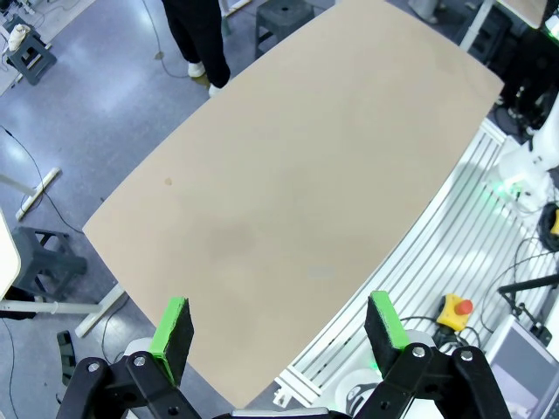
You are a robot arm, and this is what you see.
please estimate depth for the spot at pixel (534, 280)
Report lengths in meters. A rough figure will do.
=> ~0.56 m.
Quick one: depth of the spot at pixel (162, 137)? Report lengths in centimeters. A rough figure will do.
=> ~180 cm.
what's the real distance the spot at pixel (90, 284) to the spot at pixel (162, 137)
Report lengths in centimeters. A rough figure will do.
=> ~98 cm.
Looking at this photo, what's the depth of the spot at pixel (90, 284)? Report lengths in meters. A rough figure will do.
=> ~1.59 m.
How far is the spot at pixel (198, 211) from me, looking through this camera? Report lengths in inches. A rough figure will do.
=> ~28 in.
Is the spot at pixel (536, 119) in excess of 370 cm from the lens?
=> No.
